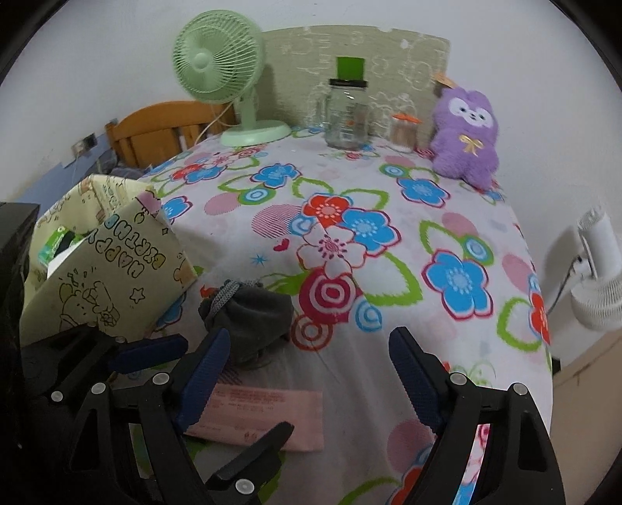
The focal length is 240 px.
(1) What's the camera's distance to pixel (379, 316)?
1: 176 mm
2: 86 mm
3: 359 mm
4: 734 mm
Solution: 1
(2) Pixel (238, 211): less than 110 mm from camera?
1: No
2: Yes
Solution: 1
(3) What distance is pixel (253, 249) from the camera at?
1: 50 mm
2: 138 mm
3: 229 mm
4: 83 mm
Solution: 3
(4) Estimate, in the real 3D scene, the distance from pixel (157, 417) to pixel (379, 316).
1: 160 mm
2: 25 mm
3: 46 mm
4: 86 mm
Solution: 1
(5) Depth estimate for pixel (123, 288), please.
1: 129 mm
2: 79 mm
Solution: 1
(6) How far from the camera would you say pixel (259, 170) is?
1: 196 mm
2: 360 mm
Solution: 2
